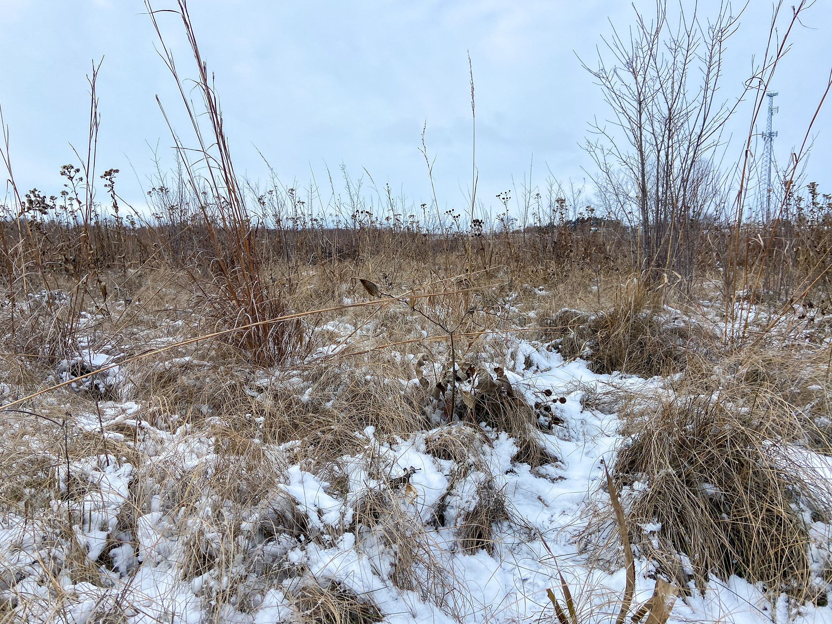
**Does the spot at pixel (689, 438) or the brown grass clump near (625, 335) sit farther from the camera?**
The brown grass clump near (625, 335)

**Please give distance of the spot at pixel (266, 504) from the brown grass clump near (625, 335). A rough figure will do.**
Around 1.7 meters

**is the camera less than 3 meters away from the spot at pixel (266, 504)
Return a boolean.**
True

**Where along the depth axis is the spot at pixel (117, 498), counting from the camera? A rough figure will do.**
Around 1.3 meters

